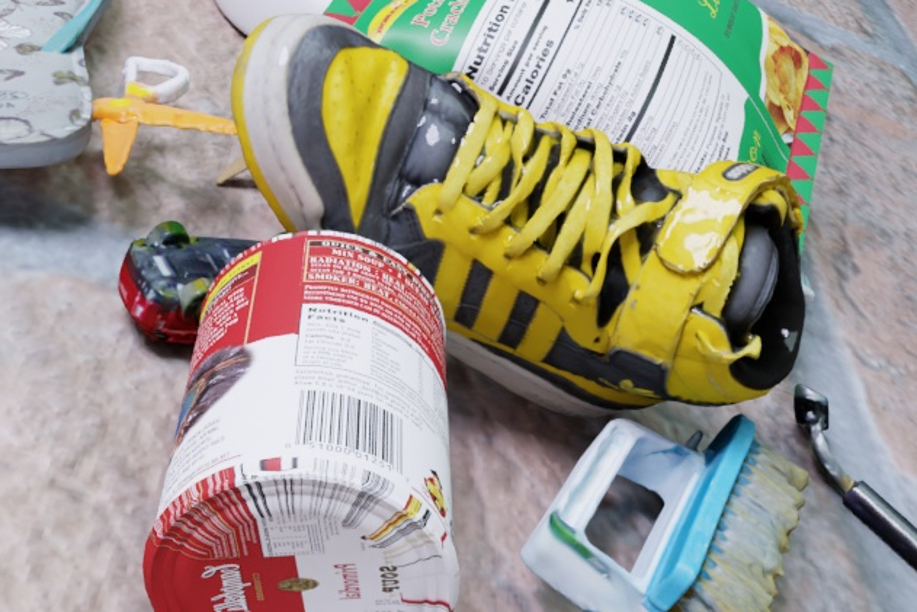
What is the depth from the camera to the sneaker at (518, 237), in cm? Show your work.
Edge pixels: (236, 132), (804, 327)
Real span parallel to the image plane ≈ 21.4 cm
Apparent span = √((804 − 236)² + (327 − 132)²) = 601 px
Focal length ≈ 1330 px
Depth = focal length × real span / apparent span = 1330 × 21.4 / 601 = 47.4 cm
